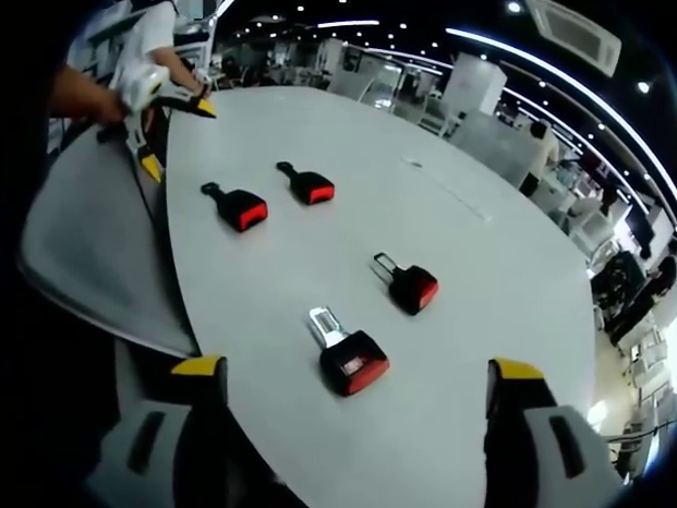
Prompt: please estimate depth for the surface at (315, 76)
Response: It's about 409.4 centimetres away.

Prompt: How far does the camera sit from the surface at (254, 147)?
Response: Depth: 48.3 centimetres.

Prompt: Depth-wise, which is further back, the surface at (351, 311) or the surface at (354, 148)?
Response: The surface at (354, 148) is farther.

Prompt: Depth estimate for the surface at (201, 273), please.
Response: Its depth is about 23.1 centimetres.

